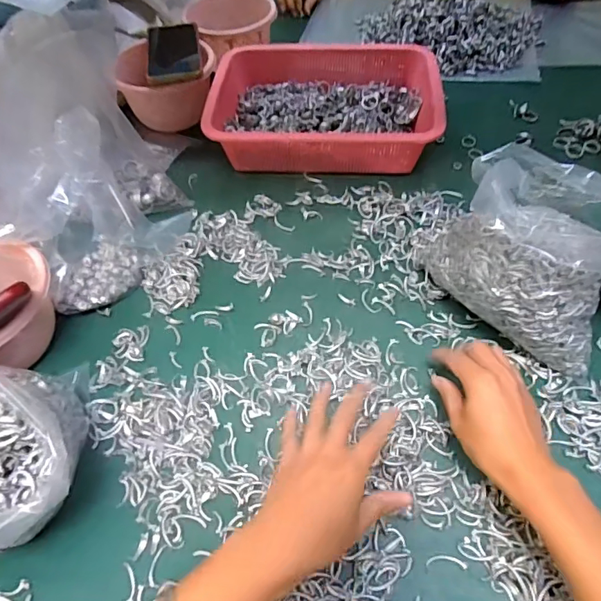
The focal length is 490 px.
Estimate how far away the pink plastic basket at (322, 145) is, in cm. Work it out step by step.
Edge pixels: (202, 112), (446, 112)
Physical size ≈ 34.2 cm
Apparent size = 446 − 202 = 244 px
Depth = focal length × physical size / apparent size = 490 × 34.2 / 244 = 68.7 cm
